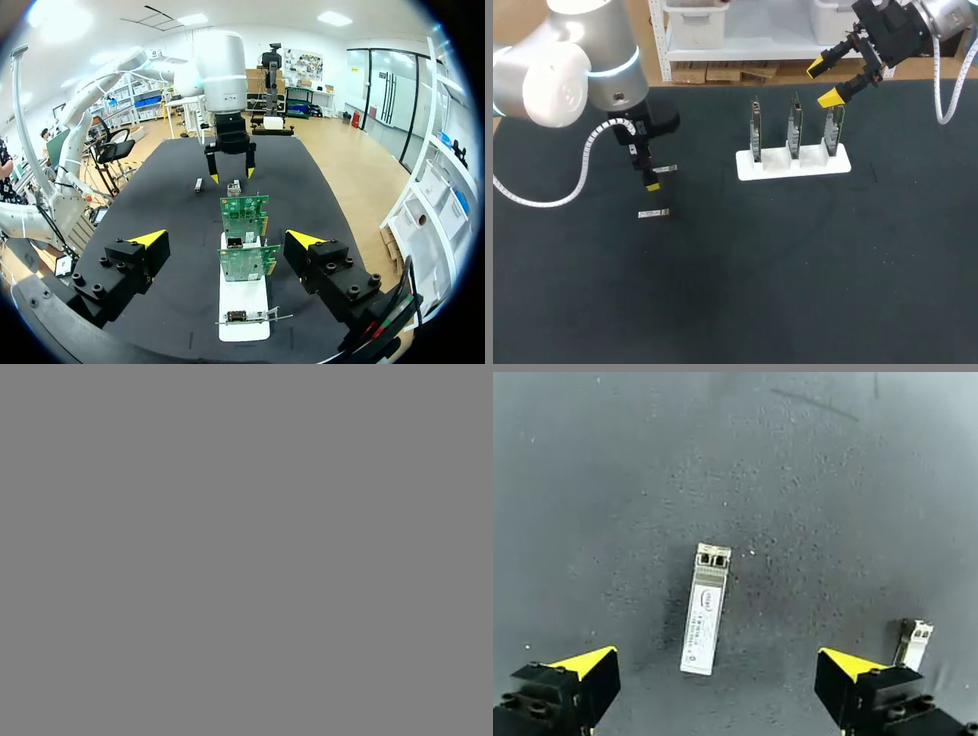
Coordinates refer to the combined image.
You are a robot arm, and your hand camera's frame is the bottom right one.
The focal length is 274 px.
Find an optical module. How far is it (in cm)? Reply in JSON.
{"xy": [704, 607], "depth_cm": 11.4}
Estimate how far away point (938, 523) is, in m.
0.124
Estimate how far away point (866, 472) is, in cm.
12.7
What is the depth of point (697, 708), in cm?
11.8
